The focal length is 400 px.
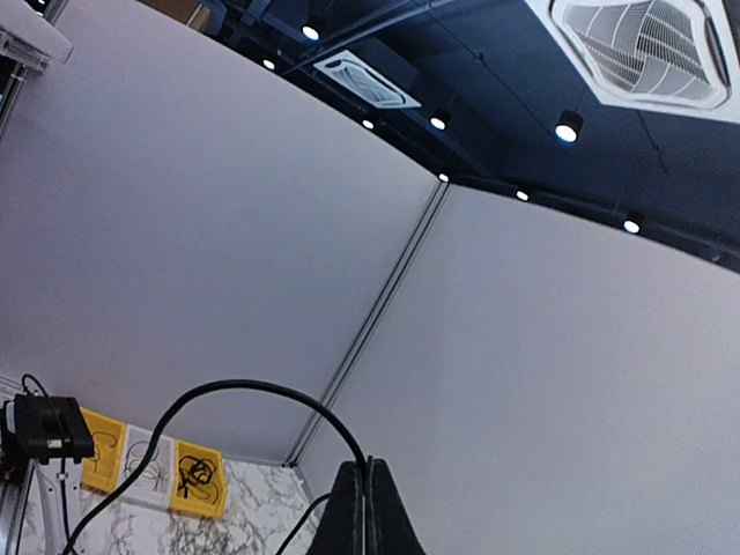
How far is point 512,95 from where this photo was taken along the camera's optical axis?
3330mm

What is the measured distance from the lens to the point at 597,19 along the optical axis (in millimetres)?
1122

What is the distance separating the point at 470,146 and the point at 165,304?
4.00m

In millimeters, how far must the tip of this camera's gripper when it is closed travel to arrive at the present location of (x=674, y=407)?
593

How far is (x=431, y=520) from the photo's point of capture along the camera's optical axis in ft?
2.28

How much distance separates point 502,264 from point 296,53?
411.8 centimetres

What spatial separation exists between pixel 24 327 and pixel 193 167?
559 millimetres

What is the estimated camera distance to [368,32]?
9.604ft

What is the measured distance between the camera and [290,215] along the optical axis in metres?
0.91

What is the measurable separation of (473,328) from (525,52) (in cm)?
286.1

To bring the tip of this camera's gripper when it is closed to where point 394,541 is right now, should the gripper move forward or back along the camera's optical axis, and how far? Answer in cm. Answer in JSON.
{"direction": "back", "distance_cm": 3.4}

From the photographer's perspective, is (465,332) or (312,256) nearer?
(465,332)

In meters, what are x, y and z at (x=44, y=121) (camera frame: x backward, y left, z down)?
(-0.595, 0.646, -0.312)

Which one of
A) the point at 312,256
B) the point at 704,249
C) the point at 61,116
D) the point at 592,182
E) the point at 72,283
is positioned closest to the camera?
the point at 61,116

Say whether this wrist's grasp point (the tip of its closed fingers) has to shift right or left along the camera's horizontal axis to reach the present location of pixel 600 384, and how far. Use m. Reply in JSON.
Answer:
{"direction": "right", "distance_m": 0.389}

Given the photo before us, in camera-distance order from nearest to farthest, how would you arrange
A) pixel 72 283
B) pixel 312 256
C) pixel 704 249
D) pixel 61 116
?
pixel 61 116
pixel 72 283
pixel 312 256
pixel 704 249

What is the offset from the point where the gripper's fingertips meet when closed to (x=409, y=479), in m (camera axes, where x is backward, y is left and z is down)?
(-0.695, -0.106, 0.394)

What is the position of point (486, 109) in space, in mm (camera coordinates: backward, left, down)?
(-3818, -1320, -1738)

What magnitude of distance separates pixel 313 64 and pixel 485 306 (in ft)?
11.81

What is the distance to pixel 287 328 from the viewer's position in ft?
3.30

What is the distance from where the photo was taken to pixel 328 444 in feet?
3.44

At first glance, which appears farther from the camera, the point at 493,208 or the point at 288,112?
the point at 493,208

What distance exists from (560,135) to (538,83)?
94.2 centimetres

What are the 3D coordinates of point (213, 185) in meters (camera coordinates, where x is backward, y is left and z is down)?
(-0.811, 0.319, -0.193)

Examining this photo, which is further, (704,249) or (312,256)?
(704,249)

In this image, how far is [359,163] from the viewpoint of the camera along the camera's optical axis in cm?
94.5

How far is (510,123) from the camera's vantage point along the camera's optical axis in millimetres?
3802
